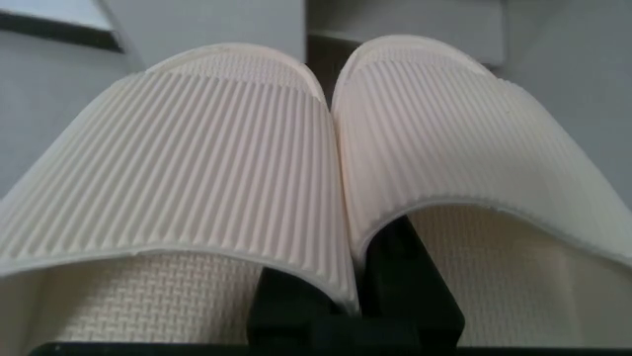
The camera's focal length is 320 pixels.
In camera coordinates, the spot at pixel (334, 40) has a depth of 45 cm.
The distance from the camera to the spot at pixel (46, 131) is 44 cm.
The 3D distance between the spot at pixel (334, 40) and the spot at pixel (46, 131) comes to 42 cm.
